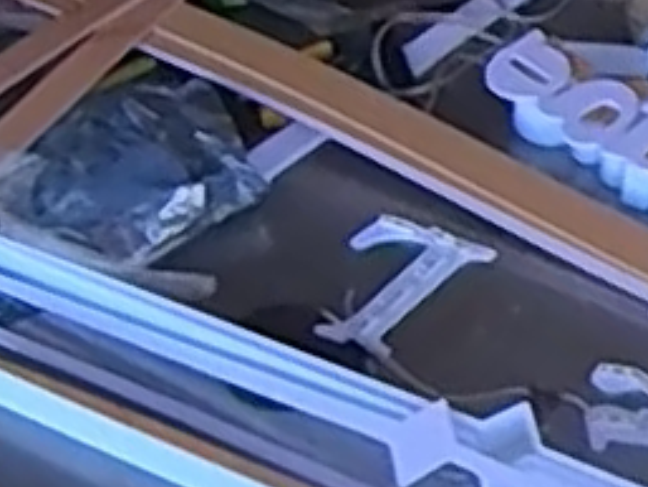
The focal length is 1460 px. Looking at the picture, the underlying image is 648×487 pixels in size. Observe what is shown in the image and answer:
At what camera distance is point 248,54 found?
1.234m

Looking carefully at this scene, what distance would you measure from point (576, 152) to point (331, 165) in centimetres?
18.6

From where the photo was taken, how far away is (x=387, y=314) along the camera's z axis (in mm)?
1018

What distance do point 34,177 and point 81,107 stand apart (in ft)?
0.310

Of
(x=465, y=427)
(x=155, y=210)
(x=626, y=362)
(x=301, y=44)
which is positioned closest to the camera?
(x=465, y=427)

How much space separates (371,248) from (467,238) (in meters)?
0.071

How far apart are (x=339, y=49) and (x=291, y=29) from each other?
0.283 ft

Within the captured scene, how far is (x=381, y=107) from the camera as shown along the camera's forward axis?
46.10 inches

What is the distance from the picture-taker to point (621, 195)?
42.63 inches

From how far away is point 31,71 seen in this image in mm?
1218

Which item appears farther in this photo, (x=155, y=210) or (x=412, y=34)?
(x=412, y=34)

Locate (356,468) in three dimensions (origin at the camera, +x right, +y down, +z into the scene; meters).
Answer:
(0.020, 0.138, 0.907)

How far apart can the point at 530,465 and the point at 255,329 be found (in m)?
0.219

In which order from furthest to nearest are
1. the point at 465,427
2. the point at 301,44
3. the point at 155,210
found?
the point at 301,44 → the point at 155,210 → the point at 465,427

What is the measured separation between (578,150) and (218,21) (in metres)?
0.345

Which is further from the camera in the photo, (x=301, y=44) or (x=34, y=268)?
(x=301, y=44)

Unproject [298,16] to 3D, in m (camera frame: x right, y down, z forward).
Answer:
(-0.022, -0.198, 1.270)

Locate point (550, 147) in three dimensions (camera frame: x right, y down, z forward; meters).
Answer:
(0.173, -0.073, 1.128)

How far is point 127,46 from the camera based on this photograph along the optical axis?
1.237 metres

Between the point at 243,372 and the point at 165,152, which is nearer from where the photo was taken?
the point at 243,372

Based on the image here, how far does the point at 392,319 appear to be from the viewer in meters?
1.017

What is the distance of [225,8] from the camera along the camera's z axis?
1.294m

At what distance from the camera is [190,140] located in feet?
3.596
